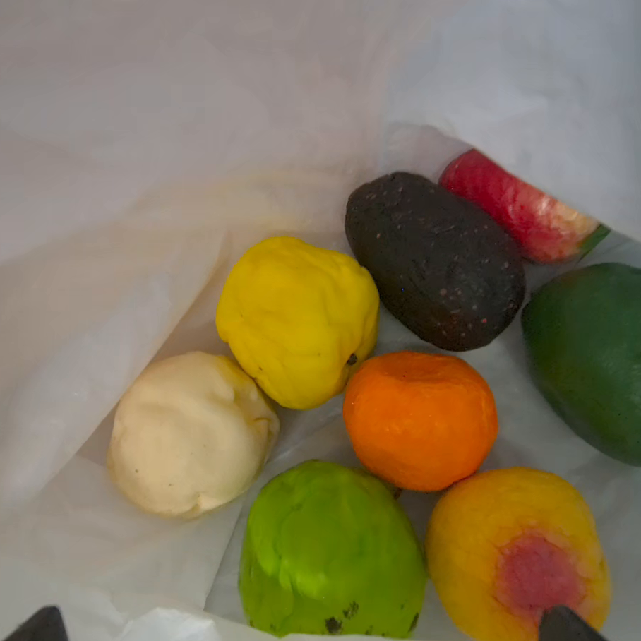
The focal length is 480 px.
[request] If this photo were rotated 90 degrees clockwise, would the lumpy yellow fruit at (296, 318) be below or above the orange at (418, 409)?
[reply] Above
[request] If a level laser beam moves upward across the image from its bottom, which of the light green fruit at (334, 562) or the lumpy yellow fruit at (296, 318) does it cross first?
[reply] The light green fruit
[request] If you stuck a marker halfway between the orange at (418, 409) and the lumpy yellow fruit at (296, 318), which side of the marker would the lumpy yellow fruit at (296, 318) be on, right or left?
[reply] Left
